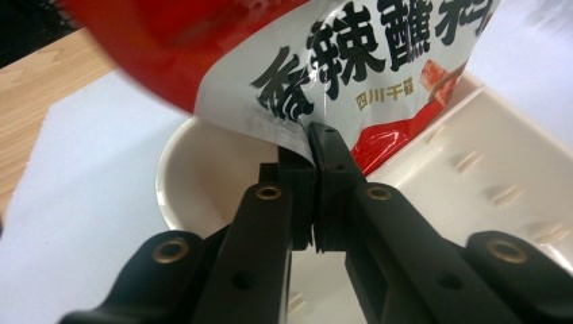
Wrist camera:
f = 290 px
Question: How far into the scene is the cream plastic bin near (473, 168), counting from the camera in centimeters?
Answer: Approximately 16.4 cm.

Question: Let me know the depth of pixel (325, 127). Give it in centimeters.
Answer: Approximately 9.3 cm.

Question: Along the viewing direction, how far away is pixel (18, 197) in centimeters?
Answer: Approximately 20.2 cm.

Question: Given pixel (62, 53) and pixel (52, 236), return the one closer to the camera.
Answer: Pixel (52, 236).

Question: closer one? pixel (476, 213) / pixel (418, 99)
Answer: Pixel (418, 99).

Question: Please tell me the depth of pixel (516, 35) as seen from the camera. Give it in centimeters.
Answer: Approximately 20.7 cm.

